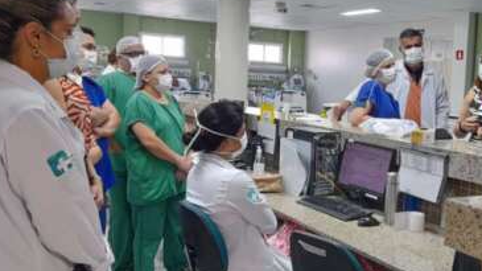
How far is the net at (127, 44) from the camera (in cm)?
388.0
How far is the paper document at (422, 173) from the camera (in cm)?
270.7
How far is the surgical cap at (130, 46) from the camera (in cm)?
388.0
